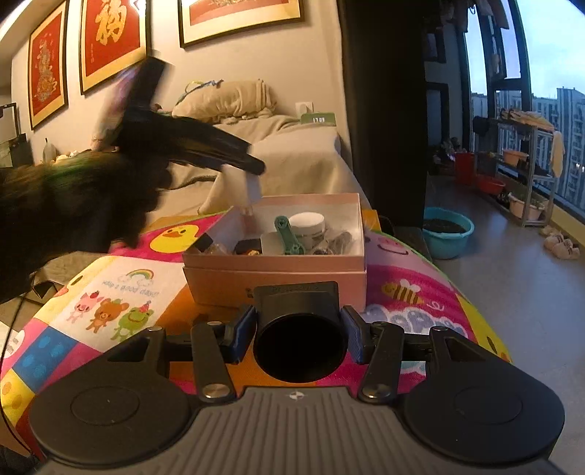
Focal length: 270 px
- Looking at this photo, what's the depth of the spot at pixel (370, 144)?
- Close to 87.4 centimeters.
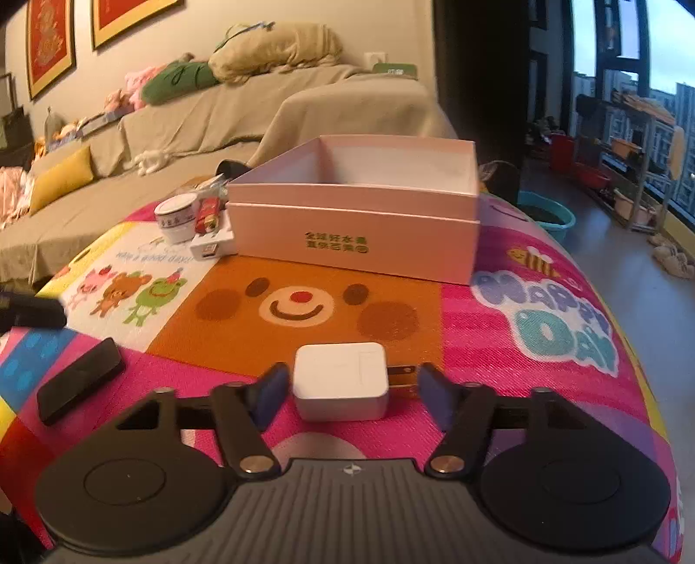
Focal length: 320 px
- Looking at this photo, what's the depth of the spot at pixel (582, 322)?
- Close to 19.7 centimeters.
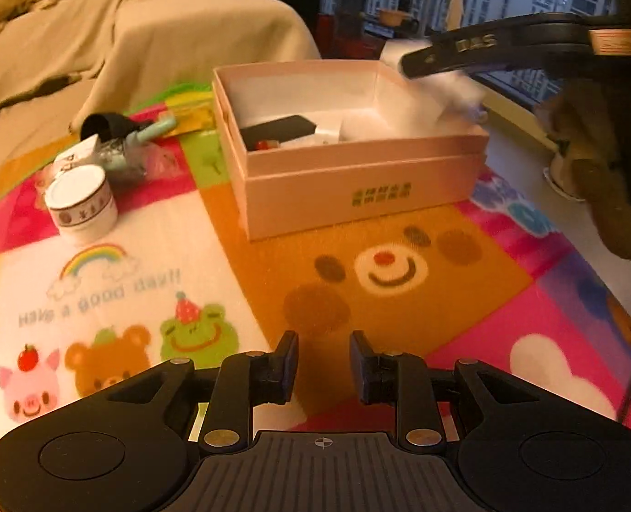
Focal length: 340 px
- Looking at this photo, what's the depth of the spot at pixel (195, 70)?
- Close to 39.8 centimeters.
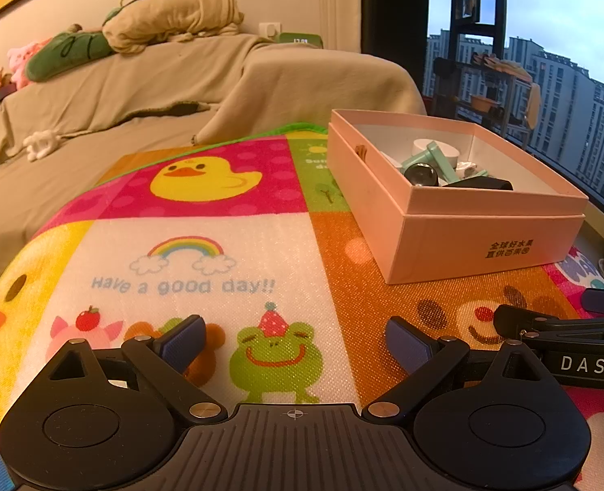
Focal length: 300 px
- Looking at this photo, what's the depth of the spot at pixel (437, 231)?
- Close to 16.3 centimeters.
